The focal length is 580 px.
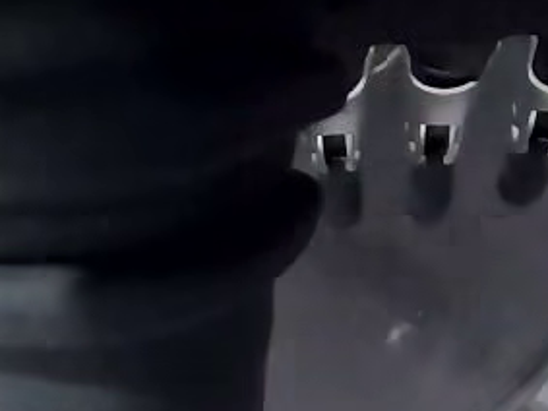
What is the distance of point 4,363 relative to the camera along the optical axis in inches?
2.43

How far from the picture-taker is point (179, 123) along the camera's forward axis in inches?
2.09

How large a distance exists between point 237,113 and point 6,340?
3.1cm

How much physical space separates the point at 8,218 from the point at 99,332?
1.3 centimetres

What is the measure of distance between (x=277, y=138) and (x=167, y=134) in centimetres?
1.3

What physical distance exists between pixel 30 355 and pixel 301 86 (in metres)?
0.04

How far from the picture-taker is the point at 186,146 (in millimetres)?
54

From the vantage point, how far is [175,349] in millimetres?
62

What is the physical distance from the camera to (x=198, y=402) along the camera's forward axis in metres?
0.07

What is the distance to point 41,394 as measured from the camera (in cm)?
6.3

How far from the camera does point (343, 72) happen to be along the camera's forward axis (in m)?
0.07

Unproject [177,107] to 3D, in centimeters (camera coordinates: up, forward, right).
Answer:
(0.8, 5.3, -0.8)

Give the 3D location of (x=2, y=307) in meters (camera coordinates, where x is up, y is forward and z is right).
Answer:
(-0.010, 0.056, -0.025)

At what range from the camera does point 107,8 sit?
0.05 metres

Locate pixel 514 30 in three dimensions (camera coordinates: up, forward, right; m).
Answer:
(0.019, 0.069, 0.027)

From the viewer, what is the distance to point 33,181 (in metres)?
0.05
